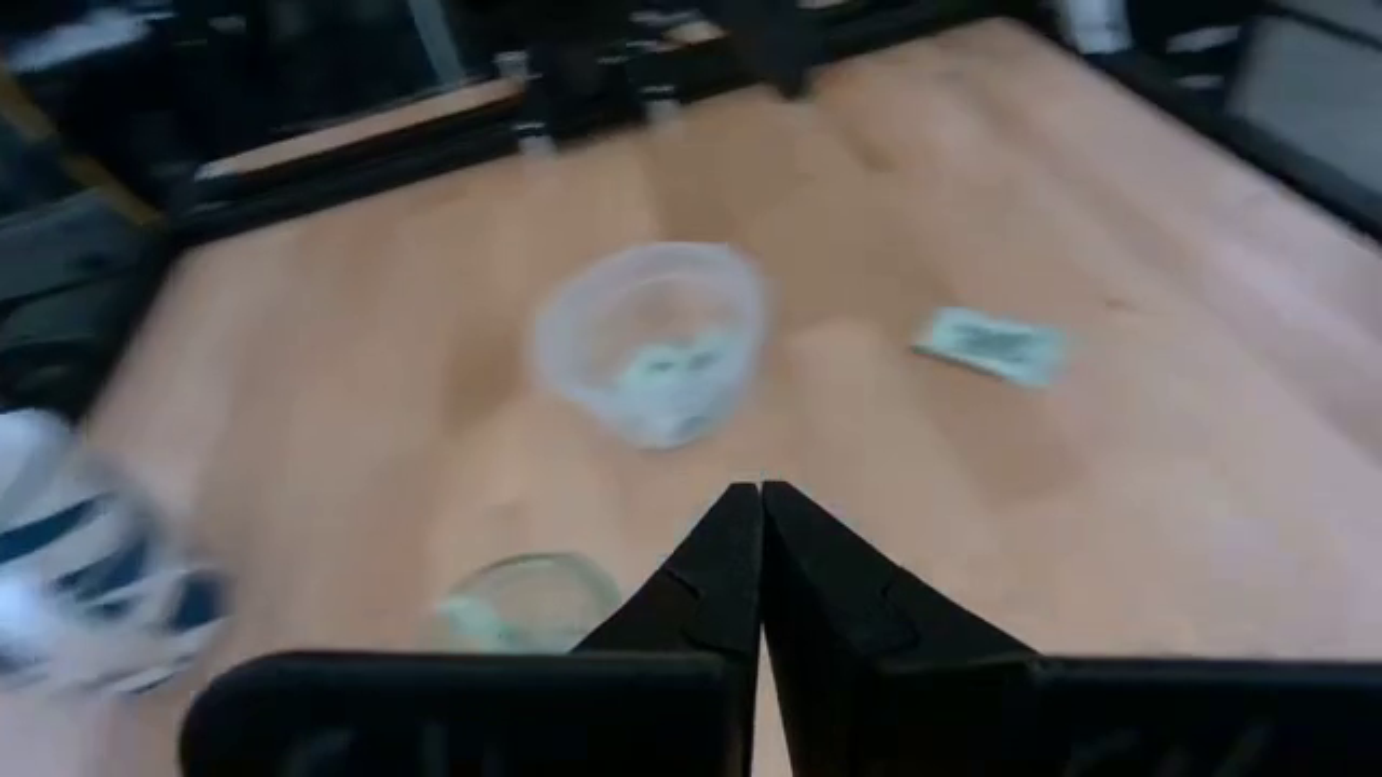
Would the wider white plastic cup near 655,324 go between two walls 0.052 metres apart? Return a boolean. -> false
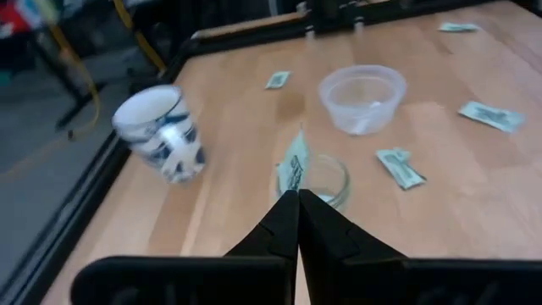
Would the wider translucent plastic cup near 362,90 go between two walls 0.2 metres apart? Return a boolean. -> true
